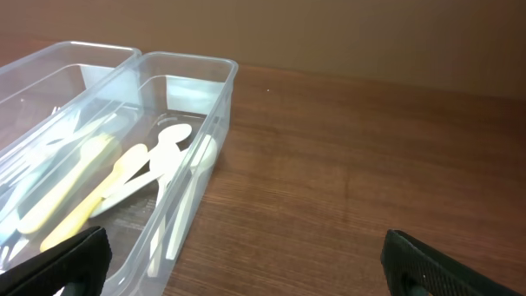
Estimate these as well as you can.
To be in line with the yellow spoon seen at [38, 213], the fingertips should slide 8 inches left.
As far as I can tell, the cream handle seen at [68, 227] is 10 inches from the camera.
The along-axis distance from the fingertips to the yellow spoon seen at [38, 213] works out to 6 inches.
